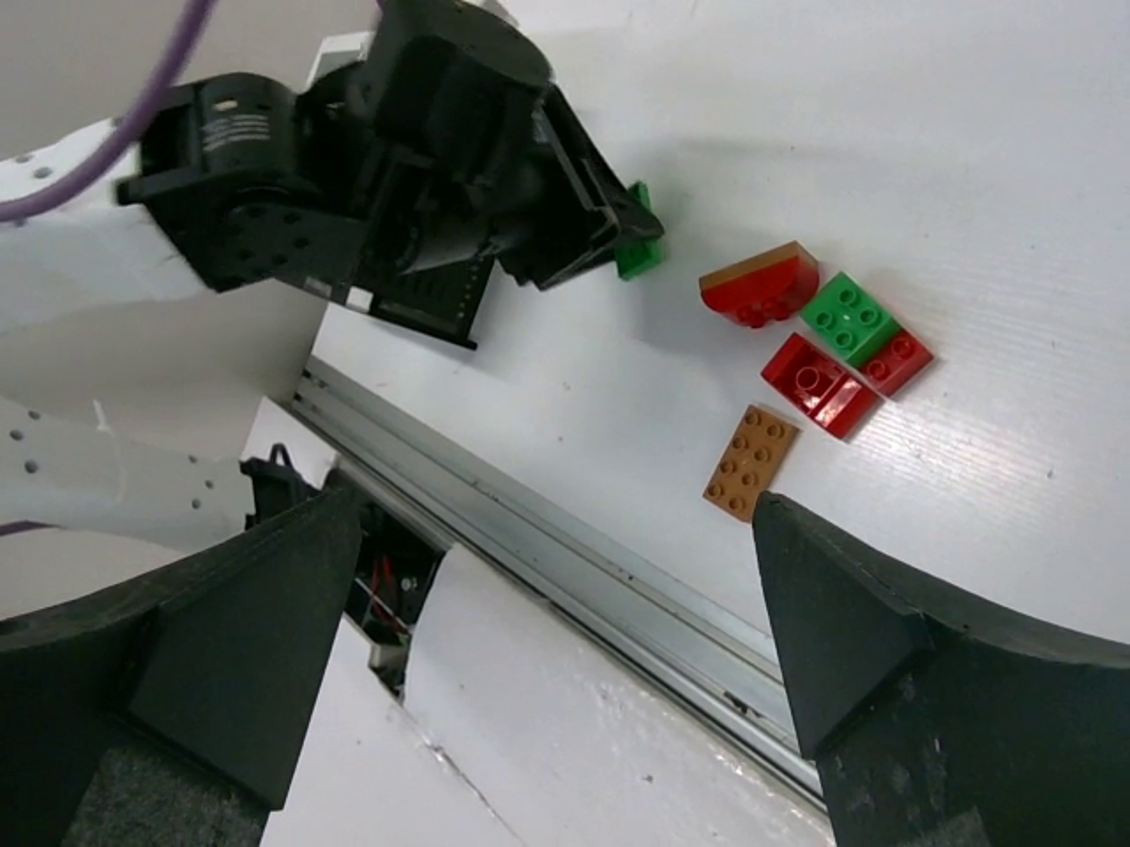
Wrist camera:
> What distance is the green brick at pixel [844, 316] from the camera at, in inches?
~14 in.
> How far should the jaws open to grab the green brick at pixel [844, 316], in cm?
~3 cm.
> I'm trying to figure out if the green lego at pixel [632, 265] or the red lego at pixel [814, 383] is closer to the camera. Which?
The red lego.
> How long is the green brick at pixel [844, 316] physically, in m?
~0.04 m.
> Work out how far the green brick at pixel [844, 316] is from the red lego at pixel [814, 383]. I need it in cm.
~4 cm.
